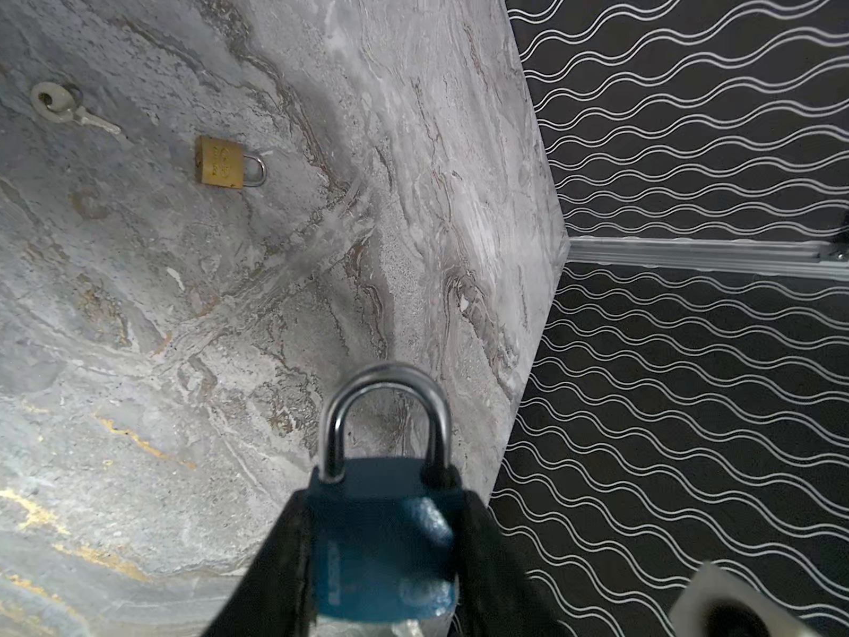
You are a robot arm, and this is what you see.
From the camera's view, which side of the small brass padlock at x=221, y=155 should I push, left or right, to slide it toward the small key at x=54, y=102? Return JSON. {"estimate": "right"}
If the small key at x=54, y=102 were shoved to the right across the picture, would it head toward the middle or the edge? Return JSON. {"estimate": "the middle"}
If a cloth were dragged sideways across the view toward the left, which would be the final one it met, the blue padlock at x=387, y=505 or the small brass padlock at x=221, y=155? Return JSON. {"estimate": "the small brass padlock"}
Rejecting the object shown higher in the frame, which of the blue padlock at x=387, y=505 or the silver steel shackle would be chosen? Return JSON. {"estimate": "the blue padlock"}
